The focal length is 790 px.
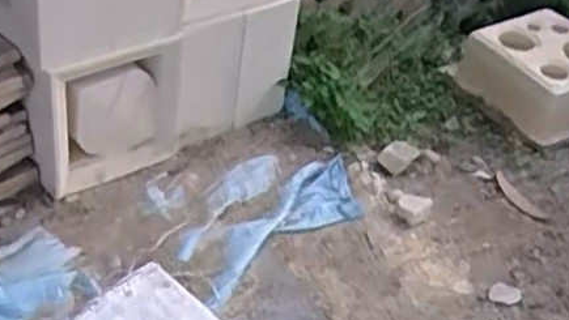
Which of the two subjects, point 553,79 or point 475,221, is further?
point 553,79

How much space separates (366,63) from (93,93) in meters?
0.569

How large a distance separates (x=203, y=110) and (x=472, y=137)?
47.8 cm

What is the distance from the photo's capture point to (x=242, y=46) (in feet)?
3.831

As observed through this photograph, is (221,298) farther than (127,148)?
No

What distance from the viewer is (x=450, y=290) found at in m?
1.063

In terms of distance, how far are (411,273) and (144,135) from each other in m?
0.422

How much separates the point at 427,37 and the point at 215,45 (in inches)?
22.61

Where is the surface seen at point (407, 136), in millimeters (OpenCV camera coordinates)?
(202, -39, 1341)

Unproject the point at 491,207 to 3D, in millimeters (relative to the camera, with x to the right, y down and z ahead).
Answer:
(310, 72, 1230)

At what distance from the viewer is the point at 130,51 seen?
3.300 ft

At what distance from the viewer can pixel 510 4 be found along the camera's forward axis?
1.728 m

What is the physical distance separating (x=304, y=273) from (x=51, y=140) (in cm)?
37.2

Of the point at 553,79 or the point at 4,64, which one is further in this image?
the point at 553,79

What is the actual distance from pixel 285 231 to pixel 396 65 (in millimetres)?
503

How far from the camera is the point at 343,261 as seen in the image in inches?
42.25

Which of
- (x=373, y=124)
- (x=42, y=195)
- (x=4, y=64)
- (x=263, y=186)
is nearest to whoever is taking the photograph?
(x=4, y=64)

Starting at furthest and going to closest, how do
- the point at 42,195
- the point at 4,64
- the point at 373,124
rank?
the point at 373,124
the point at 42,195
the point at 4,64

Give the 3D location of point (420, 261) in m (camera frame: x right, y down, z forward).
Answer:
(0.185, 0.140, 1.103)

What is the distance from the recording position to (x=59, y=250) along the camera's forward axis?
979mm

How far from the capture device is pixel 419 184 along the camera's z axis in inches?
49.15

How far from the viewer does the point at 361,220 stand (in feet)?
3.782

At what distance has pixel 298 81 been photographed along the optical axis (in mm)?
1287
